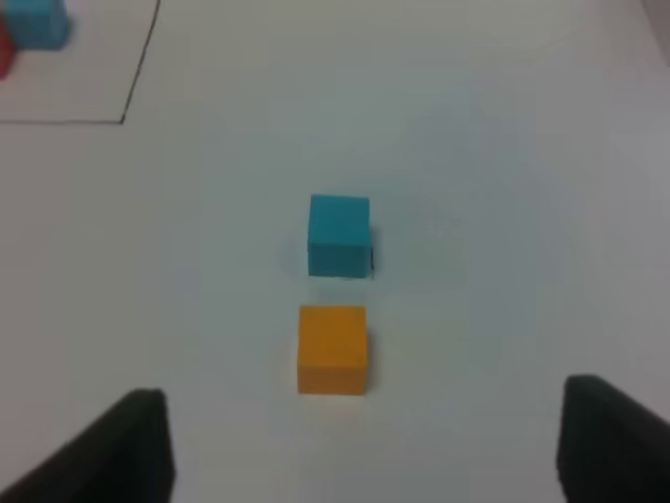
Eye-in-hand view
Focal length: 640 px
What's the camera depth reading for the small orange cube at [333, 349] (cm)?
36.8
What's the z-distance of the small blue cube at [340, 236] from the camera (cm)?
41.7
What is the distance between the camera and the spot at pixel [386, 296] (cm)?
43.5
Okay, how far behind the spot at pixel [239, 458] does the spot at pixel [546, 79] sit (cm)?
21.1
